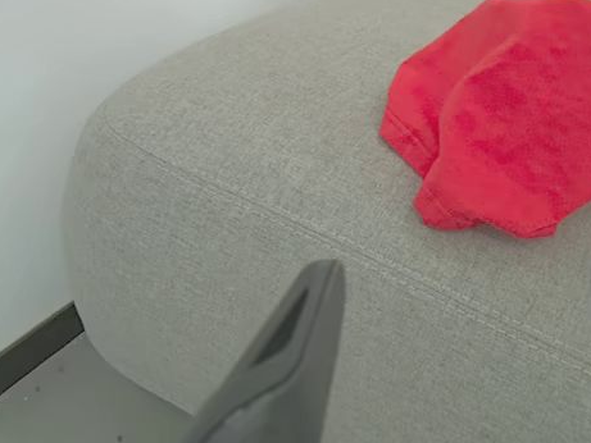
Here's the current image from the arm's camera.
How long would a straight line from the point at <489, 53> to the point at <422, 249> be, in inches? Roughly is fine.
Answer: My estimate is 5in.
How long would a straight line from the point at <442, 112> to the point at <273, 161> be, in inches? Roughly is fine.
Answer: My estimate is 4in.
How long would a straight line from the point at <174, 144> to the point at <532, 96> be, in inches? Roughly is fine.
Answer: My estimate is 9in.
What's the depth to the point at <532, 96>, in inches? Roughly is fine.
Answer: The point at <532, 96> sits about 13in away.
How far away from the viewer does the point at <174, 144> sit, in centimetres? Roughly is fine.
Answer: The depth is 44cm.
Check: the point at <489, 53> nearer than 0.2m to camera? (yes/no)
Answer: no
